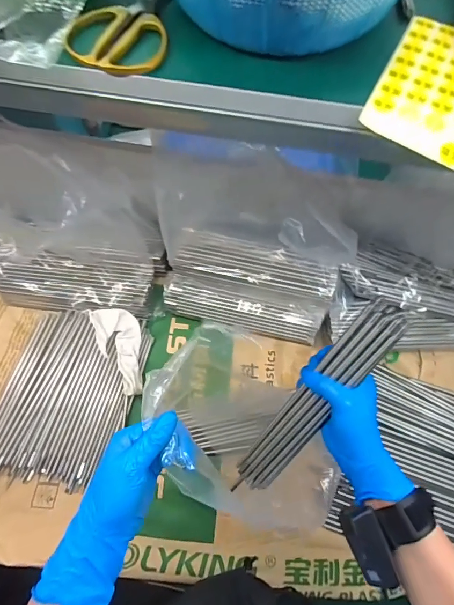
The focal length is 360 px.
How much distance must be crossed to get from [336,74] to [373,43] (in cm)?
4.5

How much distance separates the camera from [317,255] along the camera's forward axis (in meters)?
0.609

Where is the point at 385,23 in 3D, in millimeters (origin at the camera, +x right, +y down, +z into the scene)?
(154, -270, 363)

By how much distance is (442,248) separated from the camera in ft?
1.803

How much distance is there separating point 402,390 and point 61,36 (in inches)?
25.81

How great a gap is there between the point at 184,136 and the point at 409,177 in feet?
1.104

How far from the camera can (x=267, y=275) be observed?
2.039 feet

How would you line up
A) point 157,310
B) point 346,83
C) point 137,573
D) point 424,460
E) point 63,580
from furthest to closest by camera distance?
point 157,310 > point 424,460 > point 137,573 > point 346,83 > point 63,580

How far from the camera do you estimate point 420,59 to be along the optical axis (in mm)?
338

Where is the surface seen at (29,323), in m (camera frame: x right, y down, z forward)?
(-0.381, 0.043, 0.707)

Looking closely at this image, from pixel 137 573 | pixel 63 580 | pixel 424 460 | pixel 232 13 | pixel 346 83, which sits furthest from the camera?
pixel 424 460

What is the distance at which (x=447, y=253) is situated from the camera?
545 millimetres

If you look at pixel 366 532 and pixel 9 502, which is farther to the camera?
pixel 9 502

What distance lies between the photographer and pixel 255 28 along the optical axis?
310 mm

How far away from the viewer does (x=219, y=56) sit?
1.197 feet

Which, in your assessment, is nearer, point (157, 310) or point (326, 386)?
point (326, 386)

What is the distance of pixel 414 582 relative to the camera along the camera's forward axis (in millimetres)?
324

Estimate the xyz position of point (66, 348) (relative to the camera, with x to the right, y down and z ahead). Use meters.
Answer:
(-0.295, 0.087, 0.669)

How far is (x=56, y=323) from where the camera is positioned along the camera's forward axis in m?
0.693

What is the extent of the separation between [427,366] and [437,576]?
1.346 feet

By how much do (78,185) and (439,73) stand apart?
407 mm

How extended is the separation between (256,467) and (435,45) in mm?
488

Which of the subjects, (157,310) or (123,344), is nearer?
(123,344)
